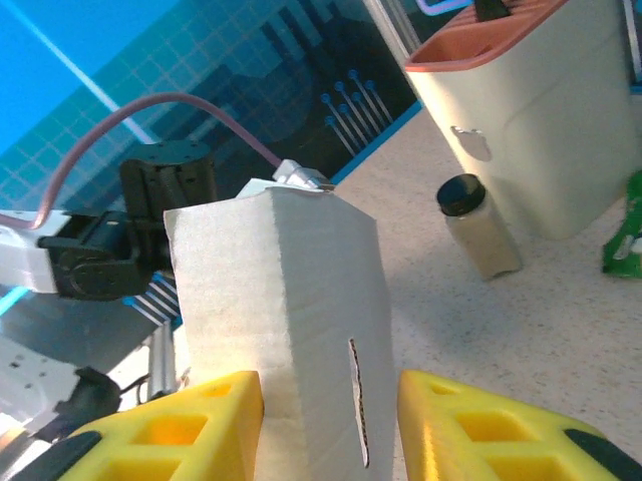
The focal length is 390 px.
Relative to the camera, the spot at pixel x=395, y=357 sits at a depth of 40.0 centimetres.
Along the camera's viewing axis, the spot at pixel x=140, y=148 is 32.0 centimetres out.
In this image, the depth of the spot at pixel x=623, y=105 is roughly 33.2 centimetres.
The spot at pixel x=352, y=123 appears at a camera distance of 81.2 centimetres.
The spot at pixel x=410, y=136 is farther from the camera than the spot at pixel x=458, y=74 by 42.5 centimetres.
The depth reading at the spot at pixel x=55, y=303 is 72.2 centimetres.
